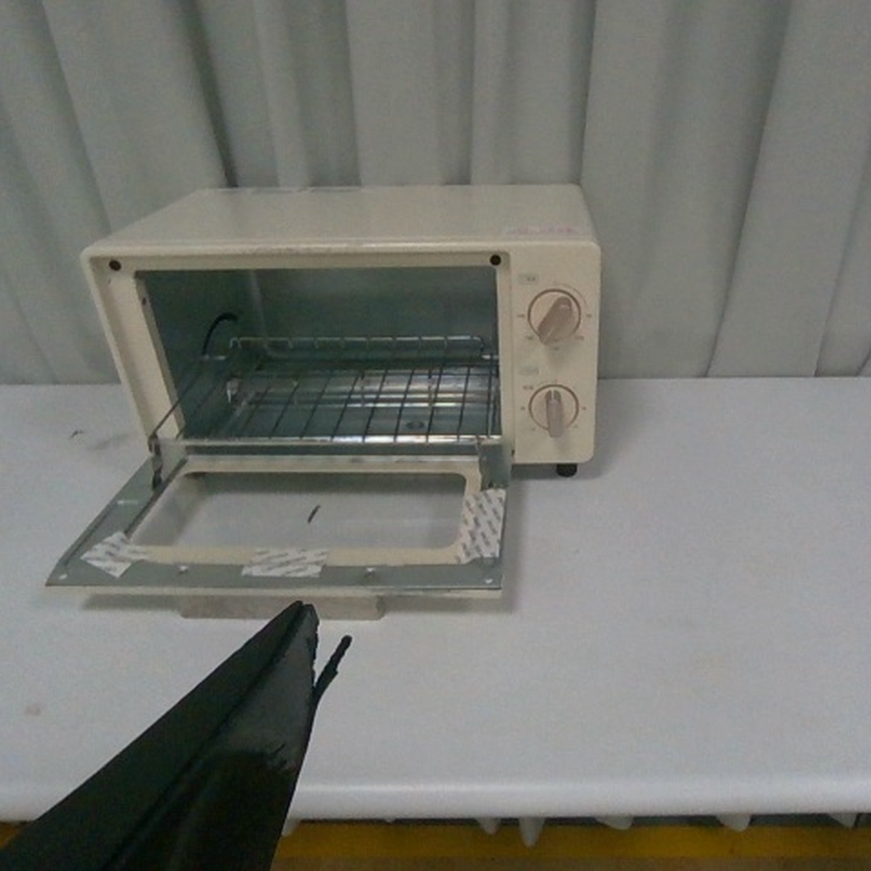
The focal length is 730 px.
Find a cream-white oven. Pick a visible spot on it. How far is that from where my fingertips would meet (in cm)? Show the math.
Where the fingertips would meet: at (578, 606), depth ≈ 10.0 cm
Cream-white oven: at (345, 362), depth ≈ 70.0 cm
Ahead = object depth - fingertip depth = 70.0 - 10.0 = 60.0 cm
Right of the fingertips ≈ -17.9 cm
Down from the fingertips ≈ -10.2 cm
Straight-line distance = √(ahead² + right² + down²) = √(60.0² + (-17.9)² + (-10.2)²) = 63.4 cm
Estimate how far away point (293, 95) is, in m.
0.613
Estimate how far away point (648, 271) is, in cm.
69.7
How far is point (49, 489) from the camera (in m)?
0.603
